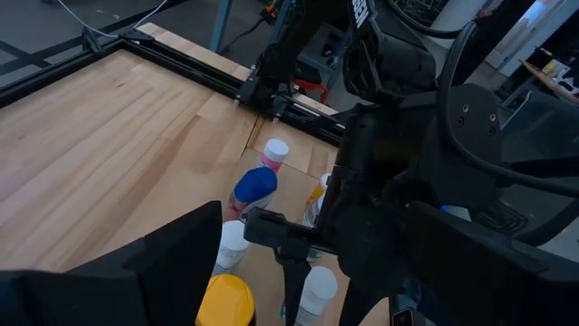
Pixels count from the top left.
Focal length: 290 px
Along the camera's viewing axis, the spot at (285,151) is 486 millimeters out.
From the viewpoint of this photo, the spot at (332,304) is 464 millimeters away.
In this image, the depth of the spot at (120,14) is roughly 2621 millimeters.
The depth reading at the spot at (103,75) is 626 millimeters.
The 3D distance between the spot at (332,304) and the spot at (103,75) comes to 648 millimeters.
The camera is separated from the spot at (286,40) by 578 millimeters.
